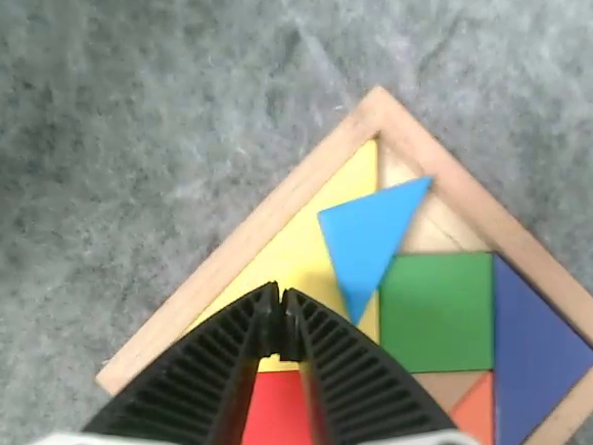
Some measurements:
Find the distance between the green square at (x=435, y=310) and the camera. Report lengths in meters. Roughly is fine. It's about 0.15 m away.
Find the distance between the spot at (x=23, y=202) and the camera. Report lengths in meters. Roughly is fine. It's about 0.14 m away.
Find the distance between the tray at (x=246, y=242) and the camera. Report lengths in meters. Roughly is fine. It's about 0.14 m away.
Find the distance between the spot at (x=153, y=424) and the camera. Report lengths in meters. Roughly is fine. It's about 0.08 m away.
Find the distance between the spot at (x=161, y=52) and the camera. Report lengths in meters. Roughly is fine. It's about 0.15 m away.
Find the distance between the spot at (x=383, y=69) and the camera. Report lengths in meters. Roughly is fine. It's about 0.15 m away.
